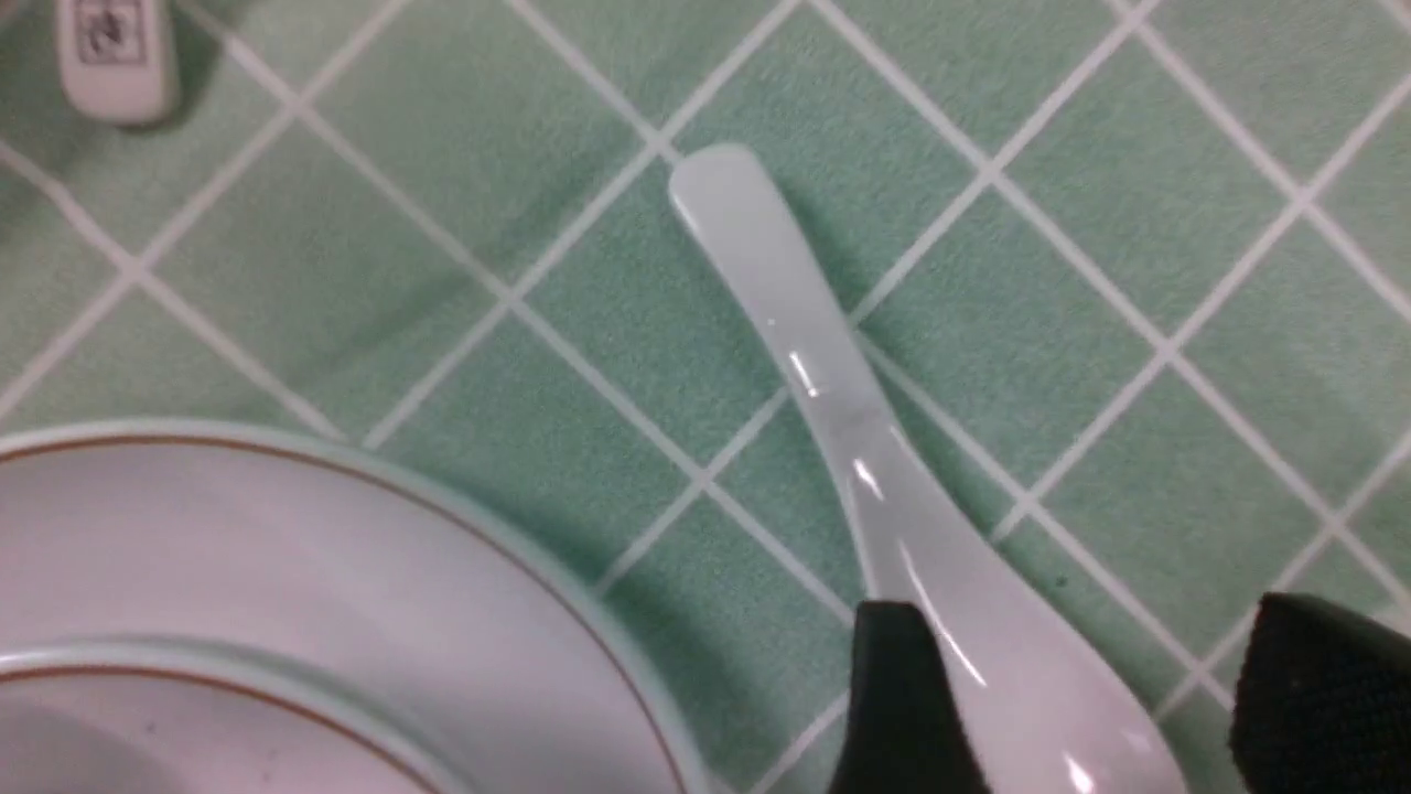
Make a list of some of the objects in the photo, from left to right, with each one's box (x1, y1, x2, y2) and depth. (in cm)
- white plate: [0, 421, 709, 794], 16.0 cm
- white bowl: [0, 636, 475, 794], 15.8 cm
- white plastic object: [55, 0, 180, 126], 16.3 cm
- white ceramic spoon: [670, 144, 1186, 794], 18.6 cm

